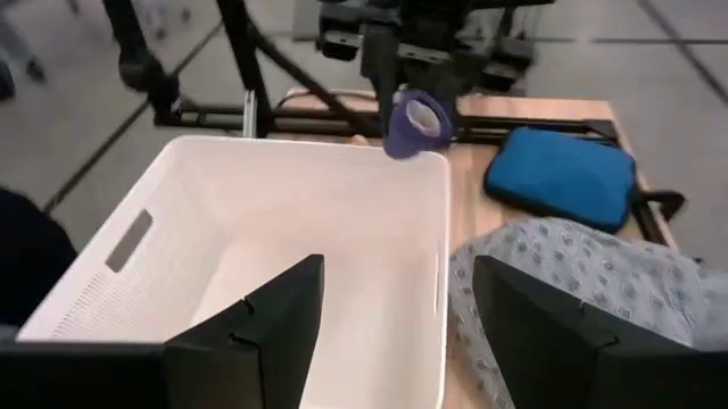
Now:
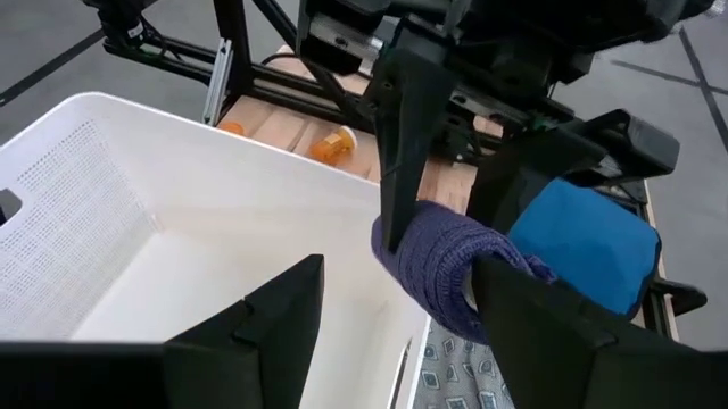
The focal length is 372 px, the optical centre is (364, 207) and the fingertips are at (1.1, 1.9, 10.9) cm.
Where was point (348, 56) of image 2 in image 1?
[349, 47]
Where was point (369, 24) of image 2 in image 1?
[354, 27]
